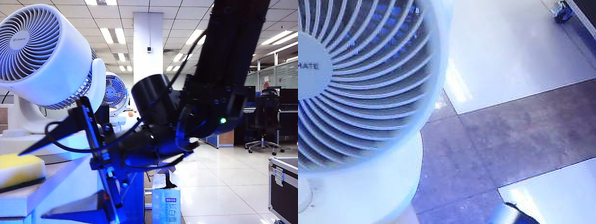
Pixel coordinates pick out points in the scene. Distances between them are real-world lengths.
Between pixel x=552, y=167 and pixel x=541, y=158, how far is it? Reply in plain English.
About 0.04m.
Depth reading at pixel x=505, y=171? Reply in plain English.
The camera is 1.42m from pixel x=505, y=171.
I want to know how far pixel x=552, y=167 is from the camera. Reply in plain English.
It's 1.46m away.
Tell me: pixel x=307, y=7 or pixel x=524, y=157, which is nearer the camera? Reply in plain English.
It looks like pixel x=307, y=7 is nearer.
